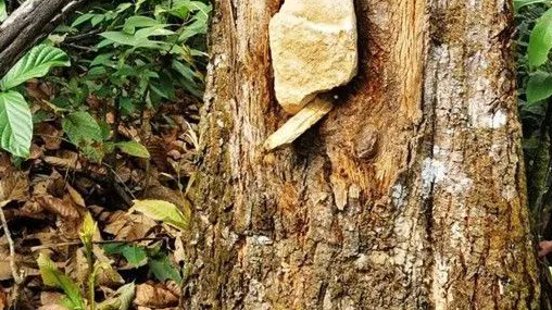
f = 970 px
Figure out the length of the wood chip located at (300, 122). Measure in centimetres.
Approx. 11 cm
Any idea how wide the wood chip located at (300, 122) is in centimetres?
Approx. 3 cm
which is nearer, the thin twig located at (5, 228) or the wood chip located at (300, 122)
The wood chip
